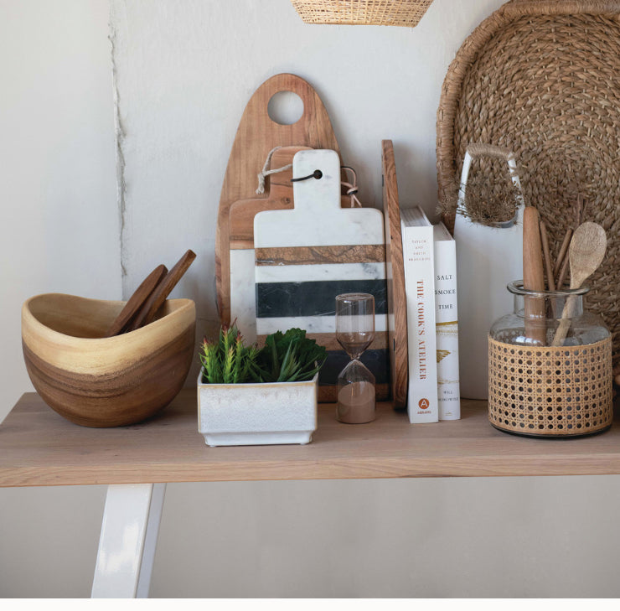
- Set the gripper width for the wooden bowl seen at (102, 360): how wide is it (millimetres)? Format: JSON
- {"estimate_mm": 199}
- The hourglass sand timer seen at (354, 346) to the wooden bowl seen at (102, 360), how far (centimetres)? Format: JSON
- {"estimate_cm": 30.6}
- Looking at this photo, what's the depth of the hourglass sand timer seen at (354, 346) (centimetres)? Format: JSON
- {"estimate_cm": 133.5}
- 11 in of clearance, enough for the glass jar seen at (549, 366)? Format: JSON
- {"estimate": true}
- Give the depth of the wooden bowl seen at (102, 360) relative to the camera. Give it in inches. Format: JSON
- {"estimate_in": 50.3}
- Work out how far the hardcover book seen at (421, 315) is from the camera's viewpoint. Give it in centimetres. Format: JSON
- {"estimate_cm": 133.2}
